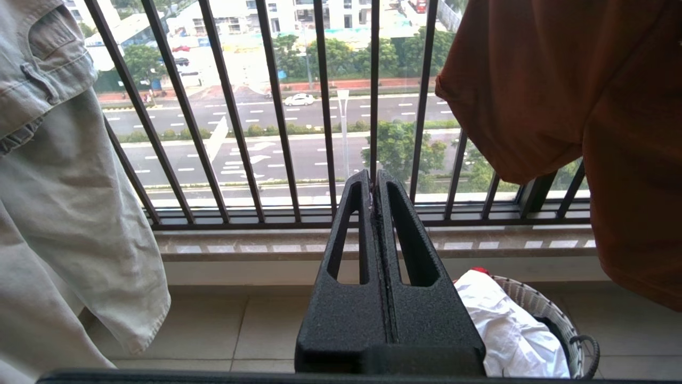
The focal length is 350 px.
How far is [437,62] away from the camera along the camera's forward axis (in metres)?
0.786

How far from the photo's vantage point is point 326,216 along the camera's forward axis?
1.095 meters

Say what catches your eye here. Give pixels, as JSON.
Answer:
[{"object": "balcony railing", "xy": [234, 106]}]
